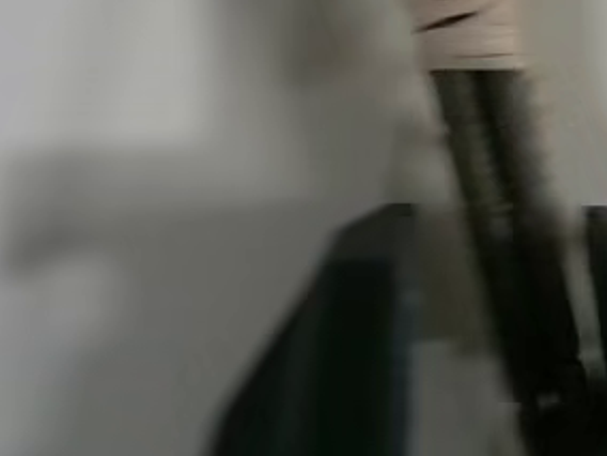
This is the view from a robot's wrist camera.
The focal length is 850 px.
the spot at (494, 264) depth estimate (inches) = 3.8
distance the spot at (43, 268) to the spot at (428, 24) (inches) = 2.9
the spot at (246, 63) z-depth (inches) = 5.1
